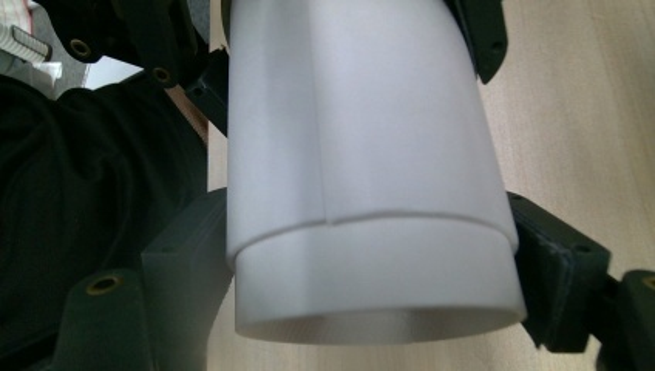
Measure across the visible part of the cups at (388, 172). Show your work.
Actual span ≈ 6.0 cm
Edges: (229, 172), (499, 172)
Span in the image = 499 - 229 = 270 px
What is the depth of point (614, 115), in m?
0.132
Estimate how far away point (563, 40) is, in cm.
14.4
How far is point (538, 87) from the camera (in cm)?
14.3
